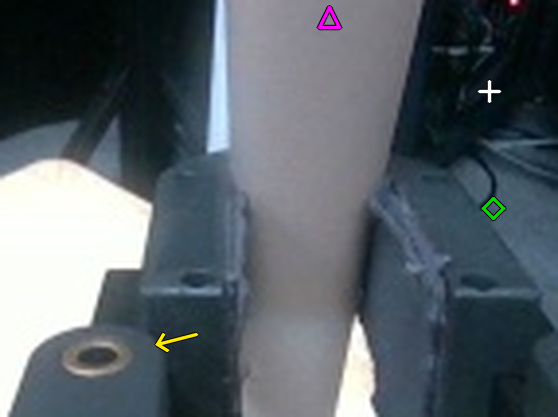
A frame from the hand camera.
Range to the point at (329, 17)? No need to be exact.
Approximately 8 cm.
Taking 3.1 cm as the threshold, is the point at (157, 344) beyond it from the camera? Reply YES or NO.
YES
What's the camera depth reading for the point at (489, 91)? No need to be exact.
Approximately 190 cm.
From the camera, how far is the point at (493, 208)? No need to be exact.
About 175 cm from the camera.
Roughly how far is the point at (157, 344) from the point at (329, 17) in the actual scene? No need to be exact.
Around 3 cm, point to point.
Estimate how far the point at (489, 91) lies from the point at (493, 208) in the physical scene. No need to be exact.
~30 cm
